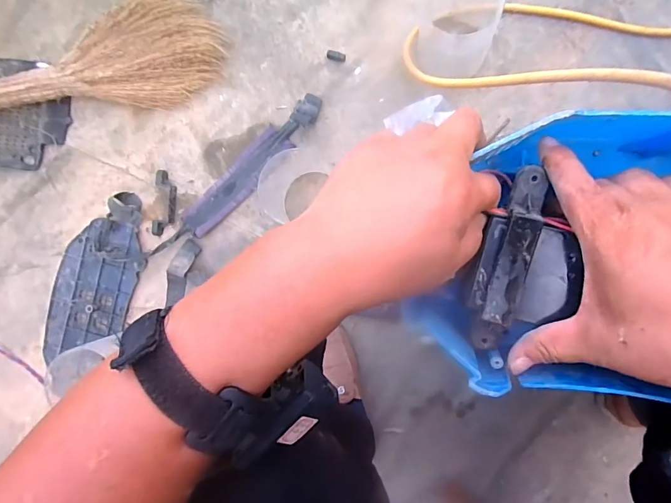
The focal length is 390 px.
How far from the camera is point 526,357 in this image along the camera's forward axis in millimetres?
259

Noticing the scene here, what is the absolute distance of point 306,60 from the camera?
733 millimetres

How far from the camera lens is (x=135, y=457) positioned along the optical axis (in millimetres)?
183

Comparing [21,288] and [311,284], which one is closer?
[311,284]

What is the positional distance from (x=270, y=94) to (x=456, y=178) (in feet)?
2.043

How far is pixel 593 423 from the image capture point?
25.13 inches

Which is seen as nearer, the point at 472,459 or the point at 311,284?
the point at 311,284

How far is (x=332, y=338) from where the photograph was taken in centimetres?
68.6

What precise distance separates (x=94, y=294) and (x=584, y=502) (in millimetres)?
952

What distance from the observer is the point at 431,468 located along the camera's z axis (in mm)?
658

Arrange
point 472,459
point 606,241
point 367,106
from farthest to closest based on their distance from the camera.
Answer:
point 367,106, point 472,459, point 606,241

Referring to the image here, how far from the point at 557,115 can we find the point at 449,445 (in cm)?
59.8

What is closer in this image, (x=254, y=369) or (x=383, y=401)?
(x=254, y=369)

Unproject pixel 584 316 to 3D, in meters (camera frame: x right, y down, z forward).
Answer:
(0.149, 0.039, 0.234)

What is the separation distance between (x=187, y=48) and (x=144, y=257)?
399mm

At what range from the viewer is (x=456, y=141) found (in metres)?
0.227

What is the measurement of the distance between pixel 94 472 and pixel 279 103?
67.5 centimetres

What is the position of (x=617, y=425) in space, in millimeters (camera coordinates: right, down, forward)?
(456, 281, 628)

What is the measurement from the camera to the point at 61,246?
0.799 metres

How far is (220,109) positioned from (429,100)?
0.389 meters

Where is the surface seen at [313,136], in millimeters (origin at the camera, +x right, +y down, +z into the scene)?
(-40, -212, 729)

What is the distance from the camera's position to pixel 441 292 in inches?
11.61

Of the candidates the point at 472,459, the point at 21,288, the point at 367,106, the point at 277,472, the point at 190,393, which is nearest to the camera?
the point at 190,393
